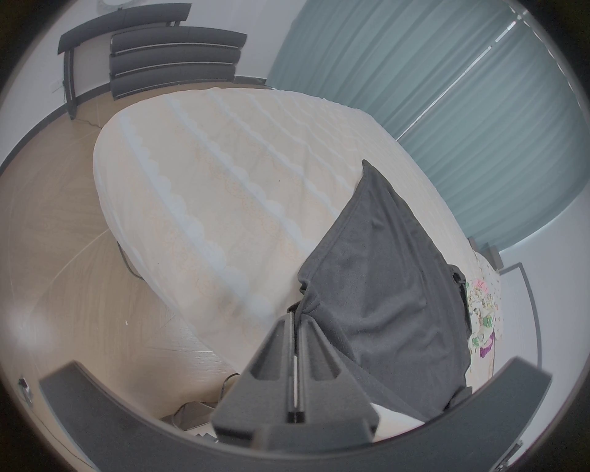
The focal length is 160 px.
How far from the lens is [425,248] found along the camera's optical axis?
26.4 cm

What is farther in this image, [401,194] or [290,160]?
[401,194]

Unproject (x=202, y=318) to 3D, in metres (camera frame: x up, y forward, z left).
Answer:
(-0.067, 0.109, 0.074)

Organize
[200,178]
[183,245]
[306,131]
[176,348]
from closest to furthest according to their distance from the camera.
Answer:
[183,245] < [200,178] < [306,131] < [176,348]

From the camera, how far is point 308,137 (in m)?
0.280

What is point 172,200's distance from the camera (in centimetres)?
11.9

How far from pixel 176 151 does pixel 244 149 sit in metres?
0.083

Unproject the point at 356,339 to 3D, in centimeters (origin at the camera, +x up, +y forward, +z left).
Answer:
(-9.6, 12.7, -5.8)

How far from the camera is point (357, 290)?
150 mm

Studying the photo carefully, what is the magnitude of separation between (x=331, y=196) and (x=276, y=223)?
0.337ft

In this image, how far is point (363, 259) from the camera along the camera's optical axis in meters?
0.172

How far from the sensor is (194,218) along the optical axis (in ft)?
0.403

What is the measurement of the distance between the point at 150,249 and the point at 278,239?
117mm

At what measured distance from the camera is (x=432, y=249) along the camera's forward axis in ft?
0.913

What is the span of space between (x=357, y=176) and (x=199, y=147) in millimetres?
272

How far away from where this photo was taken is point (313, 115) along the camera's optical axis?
1.183ft

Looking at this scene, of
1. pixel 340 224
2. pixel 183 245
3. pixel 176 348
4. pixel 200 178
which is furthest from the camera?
pixel 176 348

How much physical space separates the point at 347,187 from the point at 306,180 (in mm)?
82

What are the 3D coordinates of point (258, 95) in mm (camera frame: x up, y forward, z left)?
(313, 277, 79)

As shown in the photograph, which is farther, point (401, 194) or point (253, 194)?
point (401, 194)

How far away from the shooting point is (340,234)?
179 millimetres

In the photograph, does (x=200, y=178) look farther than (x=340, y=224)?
No

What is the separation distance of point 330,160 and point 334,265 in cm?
20.5
